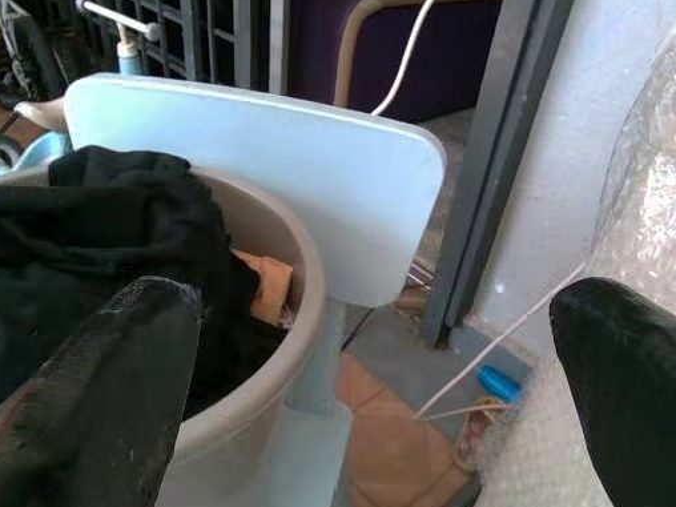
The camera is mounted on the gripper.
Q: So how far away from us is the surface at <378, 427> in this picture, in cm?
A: 94.9 centimeters.
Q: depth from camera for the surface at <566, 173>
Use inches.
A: 33.6 inches.
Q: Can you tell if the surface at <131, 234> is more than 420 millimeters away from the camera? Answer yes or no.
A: No.
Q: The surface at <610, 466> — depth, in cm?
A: 8.5 centimeters.
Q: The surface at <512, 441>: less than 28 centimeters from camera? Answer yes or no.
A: No.
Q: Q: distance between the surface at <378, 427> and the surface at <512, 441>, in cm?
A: 61.0 centimeters.
